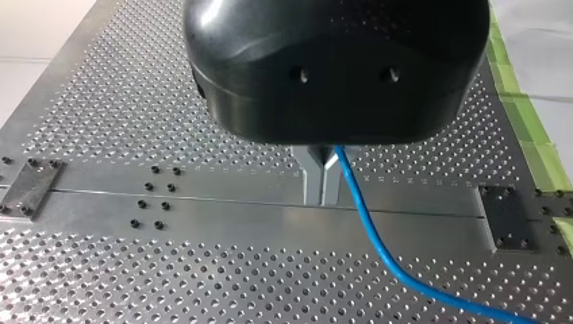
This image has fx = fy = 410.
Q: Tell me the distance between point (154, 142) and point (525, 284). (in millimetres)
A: Around 523 mm.
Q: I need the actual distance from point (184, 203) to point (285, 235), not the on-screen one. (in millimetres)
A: Around 142 mm, point to point.
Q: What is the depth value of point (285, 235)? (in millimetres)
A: 512 mm, roughly.
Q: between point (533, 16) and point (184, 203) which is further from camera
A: That's point (533, 16).
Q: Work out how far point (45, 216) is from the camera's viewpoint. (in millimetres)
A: I'd say 523 mm.
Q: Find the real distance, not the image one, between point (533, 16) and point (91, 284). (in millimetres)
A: roughly 971 mm
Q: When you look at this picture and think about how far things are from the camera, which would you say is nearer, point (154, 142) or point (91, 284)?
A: It looks like point (91, 284) is nearer.
